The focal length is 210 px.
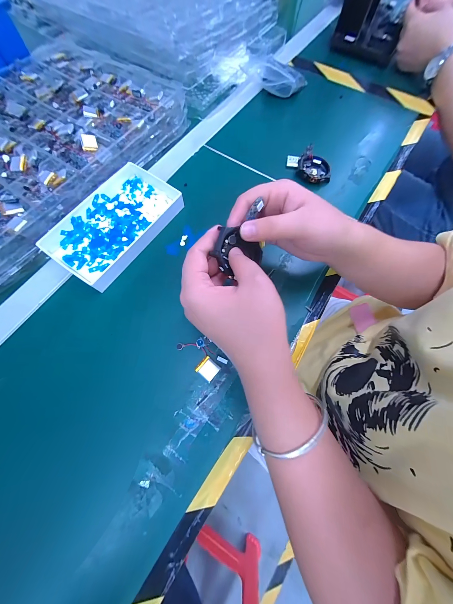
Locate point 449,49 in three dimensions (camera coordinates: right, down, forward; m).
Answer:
(0.388, -0.437, 0.370)

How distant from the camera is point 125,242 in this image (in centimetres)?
30.1

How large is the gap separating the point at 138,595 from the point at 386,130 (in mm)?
717

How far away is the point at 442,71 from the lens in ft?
1.268

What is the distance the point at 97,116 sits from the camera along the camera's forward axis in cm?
33.9

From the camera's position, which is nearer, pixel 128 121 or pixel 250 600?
pixel 128 121

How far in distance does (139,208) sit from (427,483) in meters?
0.400

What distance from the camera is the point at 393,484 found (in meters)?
0.156

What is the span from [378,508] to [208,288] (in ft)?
0.650

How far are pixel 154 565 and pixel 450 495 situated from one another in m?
0.240

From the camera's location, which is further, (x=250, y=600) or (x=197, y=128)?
(x=250, y=600)

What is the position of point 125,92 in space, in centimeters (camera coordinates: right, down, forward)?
(-16.8, -34.6, 35.3)

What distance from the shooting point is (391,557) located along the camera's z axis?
0.434 ft

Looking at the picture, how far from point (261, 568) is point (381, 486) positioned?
1.005 m

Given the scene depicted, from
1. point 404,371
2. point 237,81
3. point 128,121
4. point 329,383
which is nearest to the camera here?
point 404,371

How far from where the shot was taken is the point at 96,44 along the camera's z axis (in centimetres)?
42.4

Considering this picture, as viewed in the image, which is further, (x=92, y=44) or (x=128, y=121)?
(x=92, y=44)

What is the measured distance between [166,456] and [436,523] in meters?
0.209

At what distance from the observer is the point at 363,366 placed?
26.1cm

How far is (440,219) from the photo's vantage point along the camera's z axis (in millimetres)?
530

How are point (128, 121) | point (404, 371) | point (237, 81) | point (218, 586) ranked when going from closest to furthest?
point (404, 371), point (128, 121), point (237, 81), point (218, 586)

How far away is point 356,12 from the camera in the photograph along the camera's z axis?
1.625 feet

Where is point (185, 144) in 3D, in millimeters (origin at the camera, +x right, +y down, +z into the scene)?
(-70, -271, 368)
